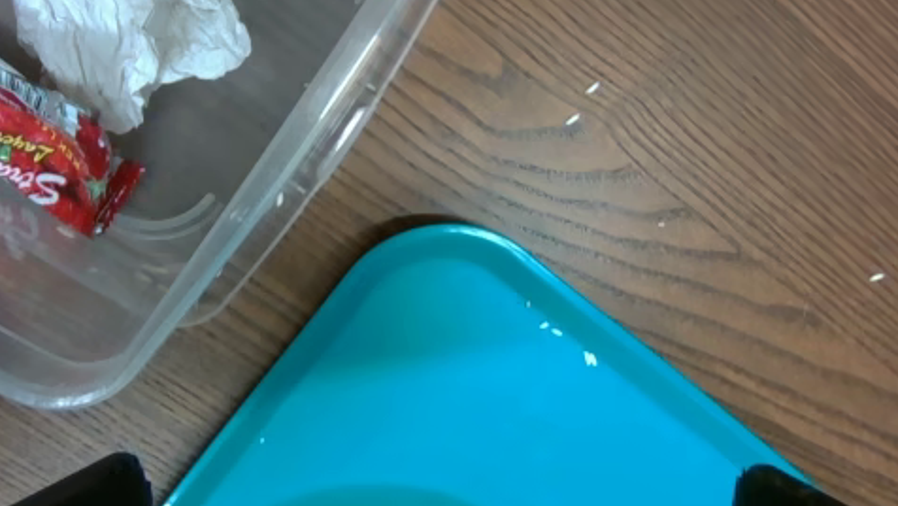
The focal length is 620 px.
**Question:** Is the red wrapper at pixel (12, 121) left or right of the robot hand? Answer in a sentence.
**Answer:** To bring the tool in line with the red wrapper at pixel (12, 121), nudge it left.

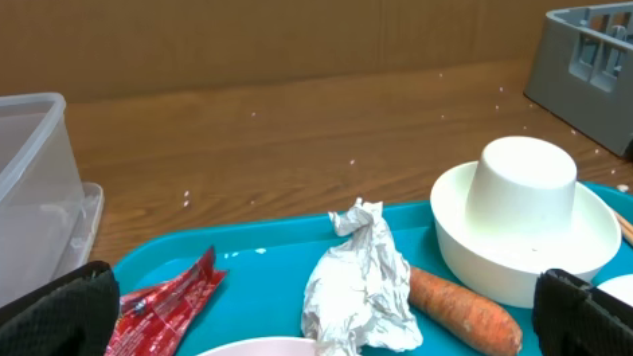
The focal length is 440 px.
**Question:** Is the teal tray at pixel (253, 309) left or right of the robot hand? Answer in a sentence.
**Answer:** To bring the tool in line with the teal tray at pixel (253, 309), nudge it left.

